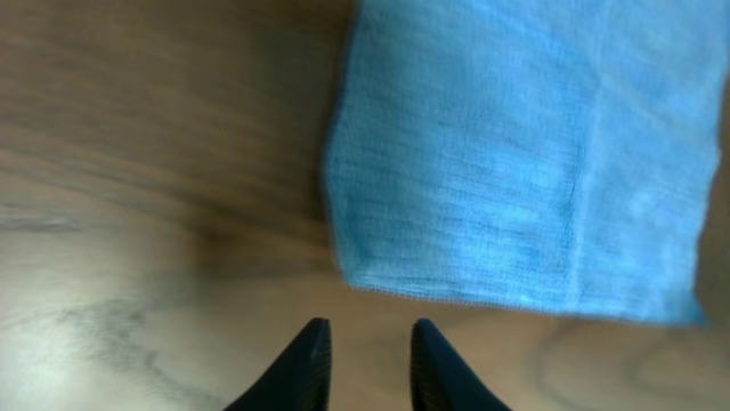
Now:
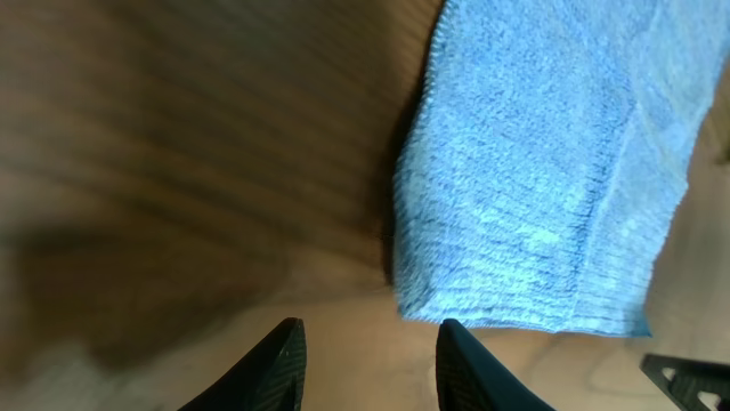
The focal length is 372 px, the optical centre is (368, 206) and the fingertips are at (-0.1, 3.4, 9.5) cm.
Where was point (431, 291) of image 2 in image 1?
[371, 259]
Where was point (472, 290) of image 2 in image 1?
[428, 262]
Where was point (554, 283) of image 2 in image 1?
[542, 260]
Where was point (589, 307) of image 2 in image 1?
[604, 287]
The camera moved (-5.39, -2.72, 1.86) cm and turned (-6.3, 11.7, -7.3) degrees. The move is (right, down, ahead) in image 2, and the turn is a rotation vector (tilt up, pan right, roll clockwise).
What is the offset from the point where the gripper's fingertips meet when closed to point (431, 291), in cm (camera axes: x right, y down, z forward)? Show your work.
In image 1: (371, 259)
Lens distortion: small
Without the rotation = (371, 259) rotated by (6.3, -11.7, 7.3) degrees = (290, 213)
Disparity in x = 290 − 431 = -141 px
Pixels from centre = 290 − 368 = -78 px
Depth = (focal length × move right − pixels from centre × move ahead) / disparity = (372 × (-5.39) − (-78) × 1.86) / (-141) = (-2005.08 − (-145.08)) / (-141) = -1860 / (-141) = 13.2 cm
Right of the camera = (x − centre x) × depth / focal length = (431 − 368) × 13.2 / 372 = 2.2 cm
Down from the camera = (y − centre y) × depth / focal length = (291 − 206) × 13.2 / 372 = 3.0 cm
Offset = (right, down, depth) − fingertips = (2.2, 3.0, 13.2) − (-0.1, 3.4, 9.5) = (2.3, -0.4, 3.7) cm
Between the fingers? no
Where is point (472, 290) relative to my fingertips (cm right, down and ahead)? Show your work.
In image 1: (428, 262)
Lens distortion: small
Without the rotation = (428, 262) rotated by (6.3, -11.7, 7.3) degrees = (347, 223)
Disparity in x = 347 − 472 = -125 px
Pixels from centre = 347 − 368 = -21 px
Depth = (focal length × move right − pixels from centre × move ahead) / disparity = (372 × (-5.39) − (-21) × 1.86) / (-125) = (-2005.08 − (-39.06)) / (-125) = -1966.02 / (-125) = 15.7 cm
Right of the camera = (x − centre x) × depth / focal length = (472 − 368) × 15.7 / 372 = 4.4 cm
Down from the camera = (y − centre y) × depth / focal length = (290 − 206) × 15.7 / 372 = 3.5 cm
Offset = (right, down, depth) − fingertips = (4.4, 3.5, 15.7) − (-0.1, 3.4, 9.5) = (4.5, 0.1, 6.2) cm
Between the fingers? no
